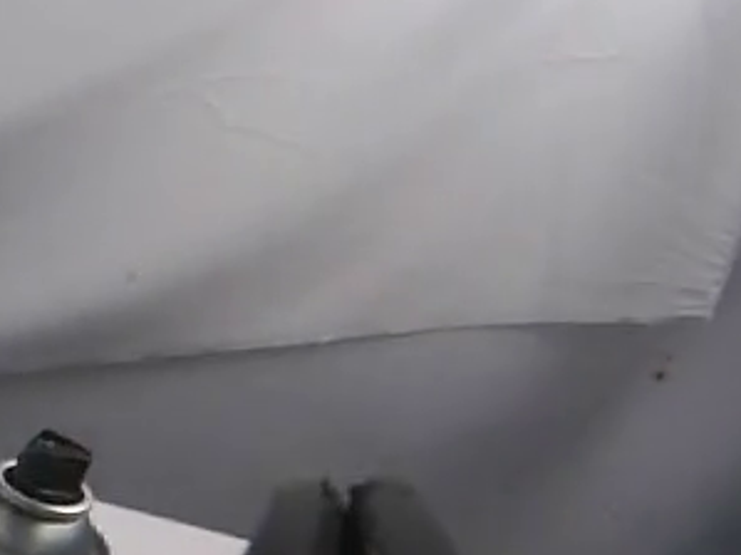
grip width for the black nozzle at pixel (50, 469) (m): 0.021
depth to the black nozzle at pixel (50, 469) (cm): 36.7
